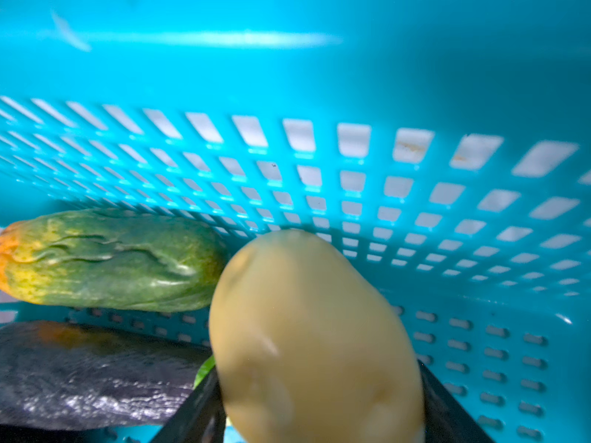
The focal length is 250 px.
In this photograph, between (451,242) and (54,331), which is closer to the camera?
(451,242)

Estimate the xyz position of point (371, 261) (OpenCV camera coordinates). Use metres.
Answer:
(0.033, 0.016, 0.104)

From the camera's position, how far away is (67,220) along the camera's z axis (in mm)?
114

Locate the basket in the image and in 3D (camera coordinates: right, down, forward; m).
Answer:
(452, 192), at (0.038, -0.006, 0.058)

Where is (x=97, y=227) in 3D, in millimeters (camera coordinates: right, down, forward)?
(-82, 3, 111)

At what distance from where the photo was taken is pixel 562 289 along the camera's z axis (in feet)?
0.28

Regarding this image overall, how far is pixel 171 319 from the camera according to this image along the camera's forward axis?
0.14 meters

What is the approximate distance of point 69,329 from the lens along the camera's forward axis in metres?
0.12

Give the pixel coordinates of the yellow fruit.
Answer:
[313,337]

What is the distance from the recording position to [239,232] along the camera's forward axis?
11.5 cm

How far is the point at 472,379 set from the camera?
10.2cm

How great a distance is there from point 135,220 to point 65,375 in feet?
0.21

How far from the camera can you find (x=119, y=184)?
0.340 ft

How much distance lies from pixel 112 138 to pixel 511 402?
17.2cm

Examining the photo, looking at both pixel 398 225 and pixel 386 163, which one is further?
pixel 398 225

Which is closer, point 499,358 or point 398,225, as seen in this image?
point 398,225

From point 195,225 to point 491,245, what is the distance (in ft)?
0.36

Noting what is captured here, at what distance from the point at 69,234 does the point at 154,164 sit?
6.0 centimetres

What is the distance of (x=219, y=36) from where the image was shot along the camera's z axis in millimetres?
43
